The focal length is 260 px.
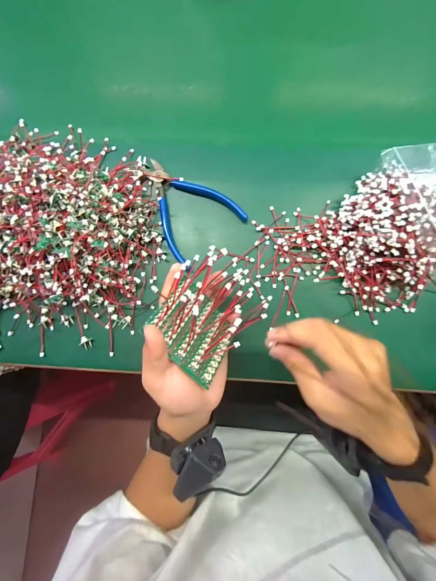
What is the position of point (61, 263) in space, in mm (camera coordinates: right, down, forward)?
(-179, -31, 301)

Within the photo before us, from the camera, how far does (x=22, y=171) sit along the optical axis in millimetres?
305

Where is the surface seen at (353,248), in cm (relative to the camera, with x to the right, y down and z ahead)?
(15.7, -4.9, 30.6)

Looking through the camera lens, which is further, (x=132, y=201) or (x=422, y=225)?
(x=132, y=201)

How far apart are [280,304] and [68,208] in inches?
10.43

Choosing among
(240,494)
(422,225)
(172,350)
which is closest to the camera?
(172,350)

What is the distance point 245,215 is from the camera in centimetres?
32.5

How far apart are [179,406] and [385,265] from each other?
0.27 m

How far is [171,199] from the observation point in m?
0.35

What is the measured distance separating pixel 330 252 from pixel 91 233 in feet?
0.90

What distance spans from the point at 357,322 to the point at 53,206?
1.220 feet

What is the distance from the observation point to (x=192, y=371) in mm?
250

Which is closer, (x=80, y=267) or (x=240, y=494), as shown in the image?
(x=80, y=267)

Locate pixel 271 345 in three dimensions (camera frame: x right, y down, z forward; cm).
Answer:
(4.6, 4.8, 22.9)

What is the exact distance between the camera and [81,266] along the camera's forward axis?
292 mm

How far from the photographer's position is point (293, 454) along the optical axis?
0.40 m

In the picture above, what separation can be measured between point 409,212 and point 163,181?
282mm

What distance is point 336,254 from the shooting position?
1.020 ft

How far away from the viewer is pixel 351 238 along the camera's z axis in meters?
0.30

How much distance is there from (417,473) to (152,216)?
37.5 cm

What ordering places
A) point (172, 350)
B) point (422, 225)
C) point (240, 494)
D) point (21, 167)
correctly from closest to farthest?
point (172, 350), point (422, 225), point (21, 167), point (240, 494)

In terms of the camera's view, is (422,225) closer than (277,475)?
Yes

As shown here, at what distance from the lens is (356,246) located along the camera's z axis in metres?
0.31
